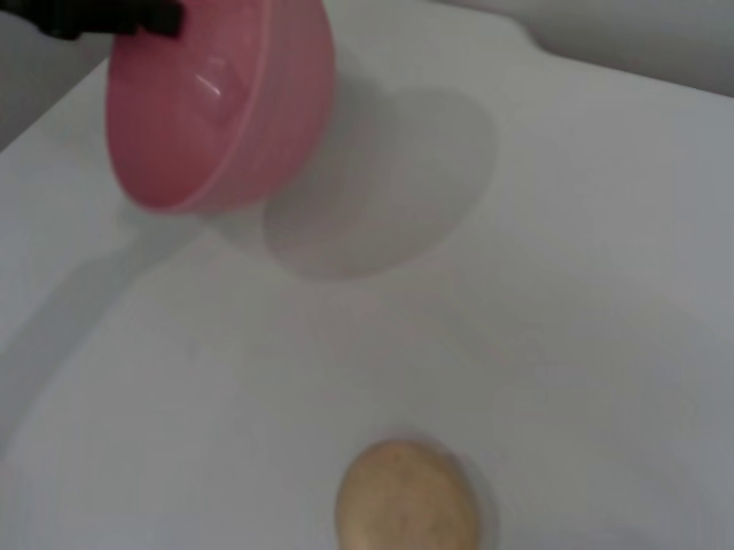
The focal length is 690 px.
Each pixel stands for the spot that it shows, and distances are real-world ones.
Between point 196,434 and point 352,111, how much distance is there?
0.248m

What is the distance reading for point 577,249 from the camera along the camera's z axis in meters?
0.356

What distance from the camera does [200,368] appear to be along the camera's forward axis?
401mm

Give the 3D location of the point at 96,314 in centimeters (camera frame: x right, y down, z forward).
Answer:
(-18.5, 2.5, 46.5)

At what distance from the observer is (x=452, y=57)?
486mm

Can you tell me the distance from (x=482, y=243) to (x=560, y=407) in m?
0.107

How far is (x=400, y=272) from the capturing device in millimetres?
390

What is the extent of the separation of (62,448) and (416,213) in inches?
9.71

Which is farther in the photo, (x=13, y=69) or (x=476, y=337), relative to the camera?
(x=13, y=69)

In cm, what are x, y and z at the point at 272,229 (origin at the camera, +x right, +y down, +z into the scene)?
(-6.6, -3.0, 44.9)

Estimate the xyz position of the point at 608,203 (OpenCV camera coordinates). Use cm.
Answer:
(12.2, -3.8, 36.6)

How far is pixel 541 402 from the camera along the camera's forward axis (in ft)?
1.027

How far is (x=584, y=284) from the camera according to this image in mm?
342

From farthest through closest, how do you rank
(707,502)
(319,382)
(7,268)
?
(7,268) → (319,382) → (707,502)

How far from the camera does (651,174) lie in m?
0.366

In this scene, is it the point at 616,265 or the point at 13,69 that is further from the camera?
the point at 13,69

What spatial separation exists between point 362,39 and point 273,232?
190 mm

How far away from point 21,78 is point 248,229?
41.2 cm

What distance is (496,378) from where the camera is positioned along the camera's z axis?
32.8 cm

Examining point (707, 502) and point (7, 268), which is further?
point (7, 268)

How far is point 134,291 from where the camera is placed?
464 millimetres

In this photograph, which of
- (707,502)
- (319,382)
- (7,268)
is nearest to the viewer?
(707,502)

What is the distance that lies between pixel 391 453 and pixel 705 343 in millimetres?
145
